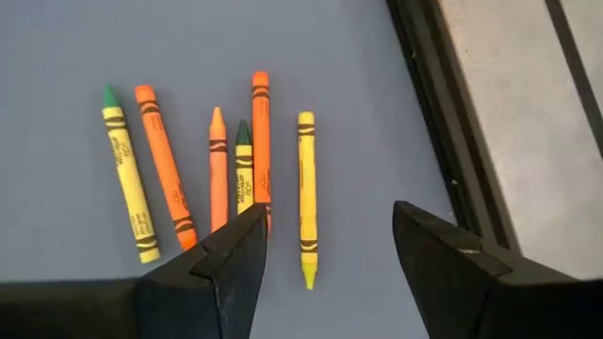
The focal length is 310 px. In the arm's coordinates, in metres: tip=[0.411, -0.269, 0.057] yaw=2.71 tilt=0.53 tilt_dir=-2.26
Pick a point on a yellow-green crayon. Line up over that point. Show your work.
Yellow-green crayon: pixel (243, 149)
Going straight down, the gripper lands at: (305, 217)
Gap right in the image ≈ -0.033 m
Gap up in the image ≈ 0.034 m
Image right, in the arm's axes = (cos(yaw), sin(yaw)) = (cos(2.71), sin(2.71)) = (-0.908, 0.418)
Image up, in the arm's axes = (-sin(yaw), cos(yaw)) = (-0.418, -0.908)
Move = gap right · image right + gap up · image up = -0.033 · (-0.908, 0.418) + 0.034 · (-0.418, -0.908) = (0.016, -0.045) m
Goal = tip + move = (0.411, -0.269) + (0.016, -0.045) = (0.427, -0.314) m
Length of the move = √(0.016² + (-0.045)²) = 0.048 m
Lined up already (within 0.02 m)? 0.048 ≥ 0.02, so no
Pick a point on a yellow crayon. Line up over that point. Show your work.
Yellow crayon: pixel (306, 142)
Going straight down, the gripper lands at: (305, 217)
Gap right in the image ≈ 0.000 m
Gap up in the image ≈ 0.038 m
Image right, in the arm's axes = (cos(yaw), sin(yaw)) = (cos(2.71), sin(2.71)) = (-0.908, 0.418)
Image up, in the arm's axes = (-sin(yaw), cos(yaw)) = (-0.418, -0.908)
Move = gap right · image right + gap up · image up = 0.000 · (-0.908, 0.418) + 0.038 · (-0.418, -0.908) = (-0.016, -0.035) m
Goal = tip + move = (0.411, -0.269) + (-0.016, -0.035) = (0.395, -0.304) m
Length of the move = √((-0.016)² + (-0.035)²) = 0.038 m
Lined up already (within 0.02 m)? 0.038 ≥ 0.02, so no
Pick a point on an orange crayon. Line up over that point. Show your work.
Orange crayon: pixel (145, 94)
Going straight down, the gripper lands at: (305, 217)
Gap right in the image ≈ -0.081 m
Gap up in the image ≈ 0.059 m
Image right, in the arm's axes = (cos(yaw), sin(yaw)) = (cos(2.71), sin(2.71)) = (-0.908, 0.418)
Image up, in the arm's axes = (-sin(yaw), cos(yaw)) = (-0.418, -0.908)
Move = gap right · image right + gap up · image up = -0.081 · (-0.908, 0.418) + 0.059 · (-0.418, -0.908) = (0.049, -0.087) m
Goal = tip + move = (0.411, -0.269) + (0.049, -0.087) = (0.460, -0.356) m
Length of the move = √(0.049² + (-0.087)²) = 0.100 m
Lined up already (within 0.02 m)? 0.100 ≥ 0.02, so no
